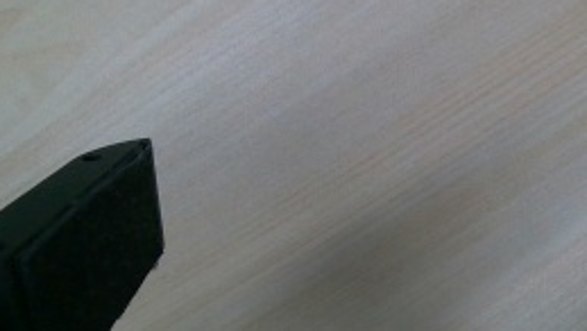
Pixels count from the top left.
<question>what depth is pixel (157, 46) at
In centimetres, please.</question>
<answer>15.9 centimetres</answer>
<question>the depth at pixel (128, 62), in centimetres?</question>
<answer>16.0 centimetres</answer>
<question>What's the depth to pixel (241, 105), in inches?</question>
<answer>6.0 inches</answer>
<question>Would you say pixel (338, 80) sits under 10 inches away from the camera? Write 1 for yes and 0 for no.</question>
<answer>1</answer>
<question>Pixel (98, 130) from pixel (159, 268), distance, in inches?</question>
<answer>1.8 inches</answer>
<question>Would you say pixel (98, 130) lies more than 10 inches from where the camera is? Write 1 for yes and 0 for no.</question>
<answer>0</answer>
